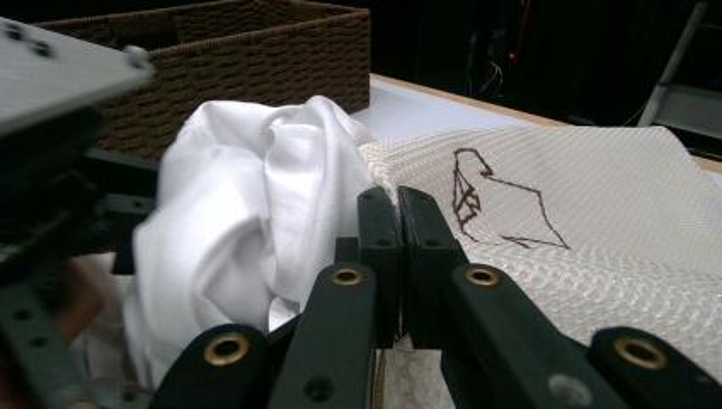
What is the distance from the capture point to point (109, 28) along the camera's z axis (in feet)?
1.575

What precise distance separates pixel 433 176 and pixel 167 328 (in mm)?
125

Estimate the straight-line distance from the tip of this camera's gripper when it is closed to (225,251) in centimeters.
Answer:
5.3

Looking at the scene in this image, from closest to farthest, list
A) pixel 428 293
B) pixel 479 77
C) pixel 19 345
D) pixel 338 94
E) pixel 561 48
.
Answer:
pixel 428 293 < pixel 19 345 < pixel 338 94 < pixel 561 48 < pixel 479 77

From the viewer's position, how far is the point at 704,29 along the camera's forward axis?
118.6 cm

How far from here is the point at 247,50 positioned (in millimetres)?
358

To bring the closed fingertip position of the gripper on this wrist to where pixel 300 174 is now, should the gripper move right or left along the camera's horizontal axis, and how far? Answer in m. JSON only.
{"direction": "left", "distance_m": 0.030}

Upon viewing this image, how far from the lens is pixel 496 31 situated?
5.530 feet

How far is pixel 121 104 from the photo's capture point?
1.012ft

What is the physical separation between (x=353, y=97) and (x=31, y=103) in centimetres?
41.1

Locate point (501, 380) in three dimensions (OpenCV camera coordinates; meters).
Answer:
(0.020, 0.025, 0.052)

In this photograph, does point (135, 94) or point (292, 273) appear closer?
point (292, 273)

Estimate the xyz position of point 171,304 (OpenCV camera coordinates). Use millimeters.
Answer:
(-59, 31, 114)

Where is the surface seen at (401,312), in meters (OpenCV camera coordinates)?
(0.010, 0.026, 0.088)

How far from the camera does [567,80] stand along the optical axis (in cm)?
143.7

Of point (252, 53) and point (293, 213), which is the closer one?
point (293, 213)

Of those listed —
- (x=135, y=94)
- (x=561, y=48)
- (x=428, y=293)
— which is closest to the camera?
(x=428, y=293)

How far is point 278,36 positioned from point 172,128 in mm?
139

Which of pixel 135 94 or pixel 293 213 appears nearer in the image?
pixel 293 213

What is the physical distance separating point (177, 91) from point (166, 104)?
1.6 centimetres

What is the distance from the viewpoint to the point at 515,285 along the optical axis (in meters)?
0.069

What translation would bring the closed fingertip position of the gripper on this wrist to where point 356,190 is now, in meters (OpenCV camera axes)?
(-0.010, -0.011, 0.016)

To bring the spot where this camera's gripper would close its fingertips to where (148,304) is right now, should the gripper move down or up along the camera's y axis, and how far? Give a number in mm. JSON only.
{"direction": "down", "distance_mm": 25}

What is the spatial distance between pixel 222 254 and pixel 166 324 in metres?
0.028

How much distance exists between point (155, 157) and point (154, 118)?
3.6 cm

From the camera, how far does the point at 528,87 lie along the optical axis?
64.31 inches

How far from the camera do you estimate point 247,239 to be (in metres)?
0.129
